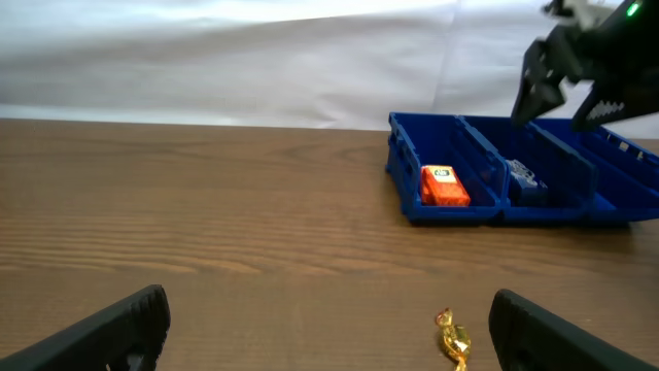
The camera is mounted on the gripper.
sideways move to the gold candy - 3.8 inches to the right
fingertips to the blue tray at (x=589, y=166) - 15.5 inches
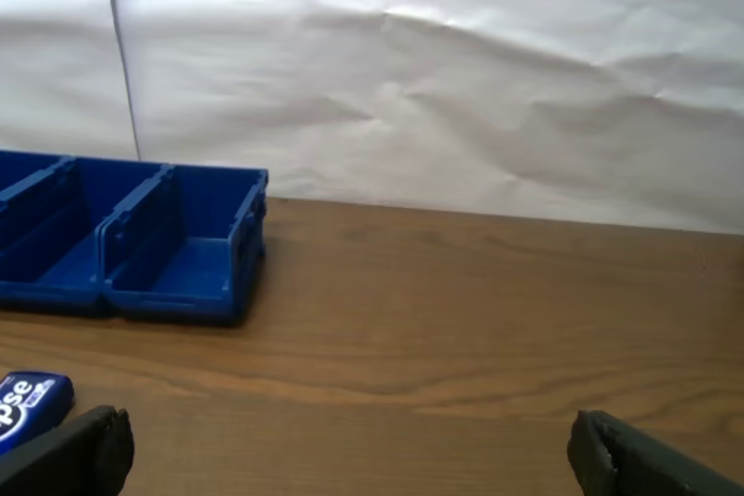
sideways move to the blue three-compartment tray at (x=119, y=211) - 7.3 inches to the left
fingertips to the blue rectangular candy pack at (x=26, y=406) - 10.2 inches
